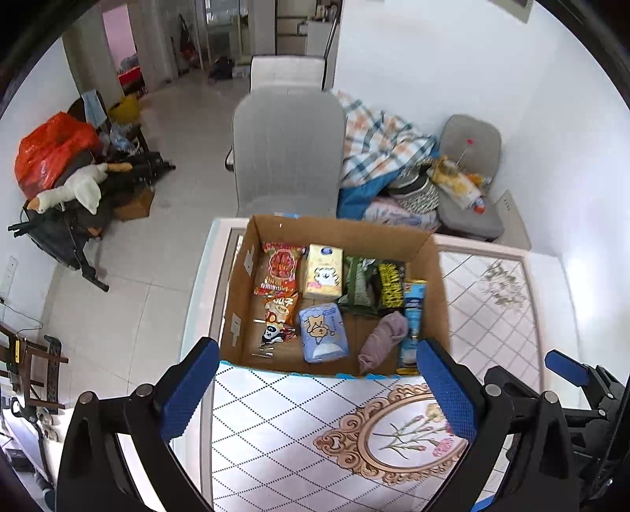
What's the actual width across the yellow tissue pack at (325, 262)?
I'd estimate 6.1 cm.

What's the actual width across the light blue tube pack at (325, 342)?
I'd estimate 6.8 cm.

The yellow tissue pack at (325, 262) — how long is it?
9.3 cm.

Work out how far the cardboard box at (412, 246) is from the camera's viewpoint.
Maybe 42.0 cm.

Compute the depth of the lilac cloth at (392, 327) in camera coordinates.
The camera is 35.8 cm from the lilac cloth at (392, 327).

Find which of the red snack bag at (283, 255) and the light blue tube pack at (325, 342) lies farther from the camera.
The red snack bag is more distant.

